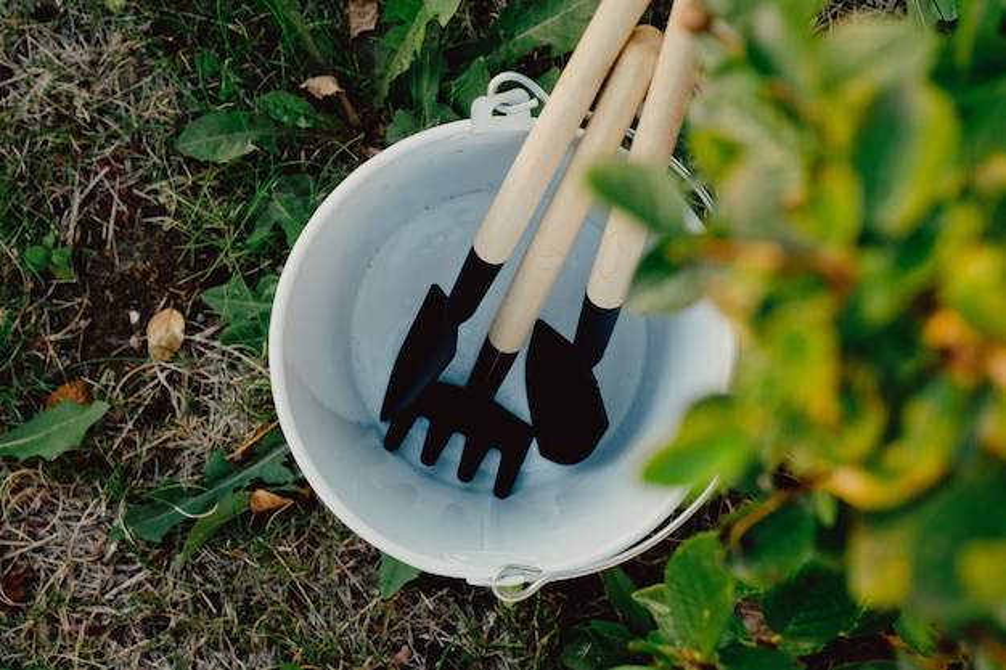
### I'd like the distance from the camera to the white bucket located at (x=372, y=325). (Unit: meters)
0.844 m.

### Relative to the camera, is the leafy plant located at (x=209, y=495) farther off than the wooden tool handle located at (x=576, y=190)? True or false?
True.

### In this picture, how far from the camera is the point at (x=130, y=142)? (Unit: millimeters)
909 mm.

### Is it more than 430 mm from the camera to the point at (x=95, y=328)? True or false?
True.

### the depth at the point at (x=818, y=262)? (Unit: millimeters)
444 mm.

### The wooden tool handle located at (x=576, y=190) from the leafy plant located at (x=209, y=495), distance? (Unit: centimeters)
30.7 cm.

